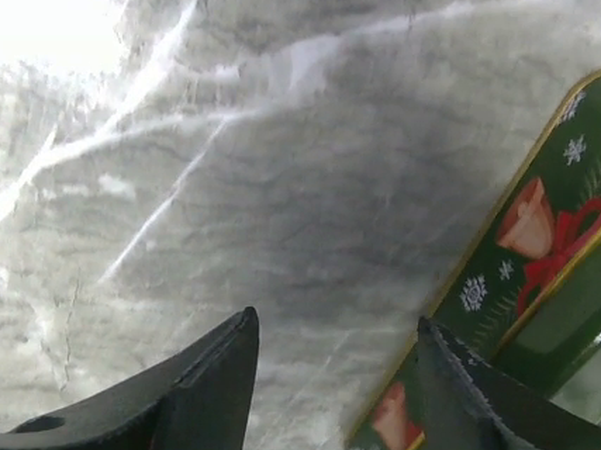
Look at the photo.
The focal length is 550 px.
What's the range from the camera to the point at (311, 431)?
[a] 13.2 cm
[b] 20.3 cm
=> b
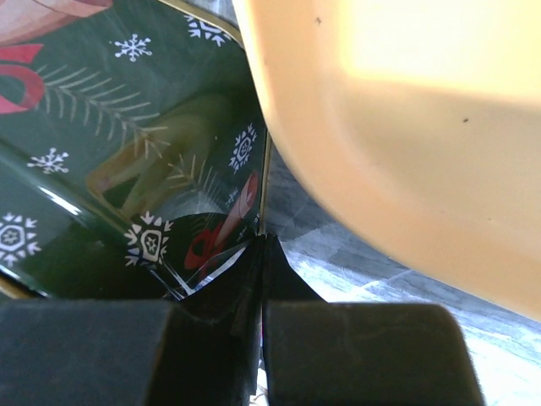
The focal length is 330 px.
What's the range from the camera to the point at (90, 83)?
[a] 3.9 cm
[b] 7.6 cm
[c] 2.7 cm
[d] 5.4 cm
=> b
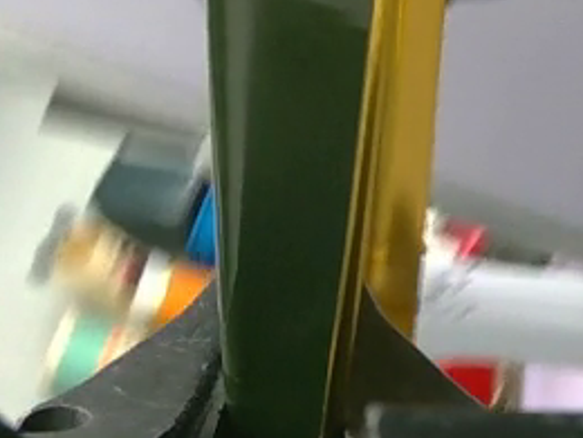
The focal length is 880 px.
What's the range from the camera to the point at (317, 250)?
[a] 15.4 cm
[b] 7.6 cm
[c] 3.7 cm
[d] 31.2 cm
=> b
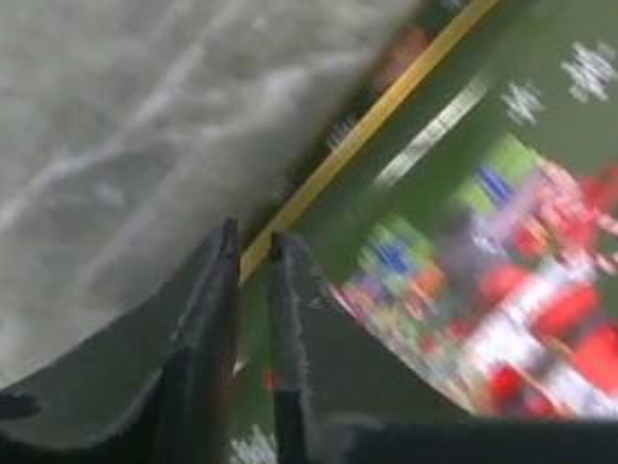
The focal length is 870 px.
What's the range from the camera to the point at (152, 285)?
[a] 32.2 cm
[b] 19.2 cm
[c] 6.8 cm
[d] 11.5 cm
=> d
